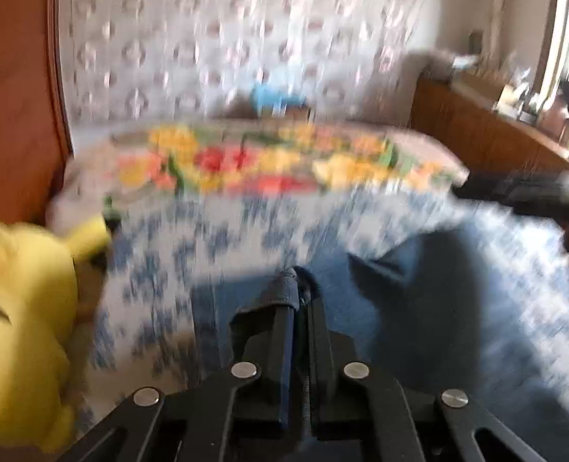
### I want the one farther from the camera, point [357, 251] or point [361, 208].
point [361, 208]

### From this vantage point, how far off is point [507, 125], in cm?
127.6 centimetres

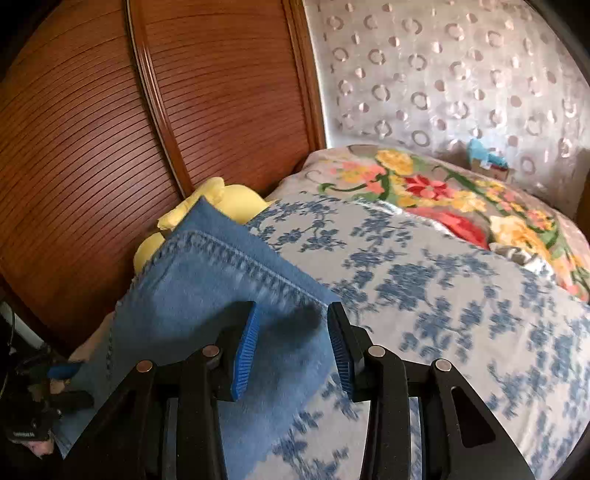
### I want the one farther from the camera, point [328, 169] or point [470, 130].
point [470, 130]

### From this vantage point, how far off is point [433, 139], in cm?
133.6 centimetres

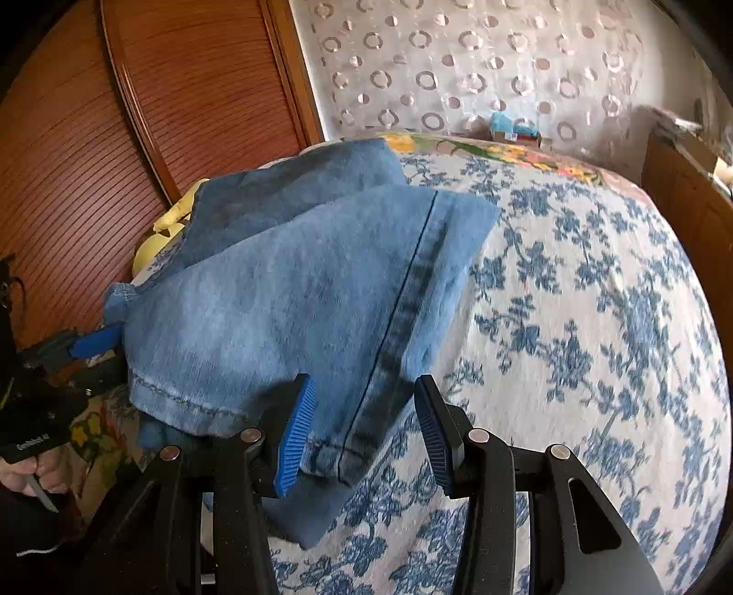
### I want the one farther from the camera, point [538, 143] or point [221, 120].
point [538, 143]

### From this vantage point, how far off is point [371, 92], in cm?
157.8 centimetres

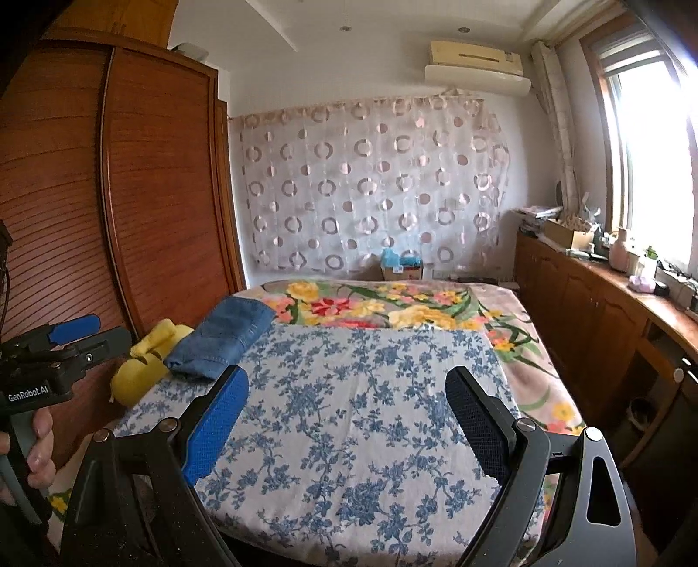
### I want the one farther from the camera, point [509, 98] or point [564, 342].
point [509, 98]

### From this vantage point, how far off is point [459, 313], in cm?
121.5 centimetres

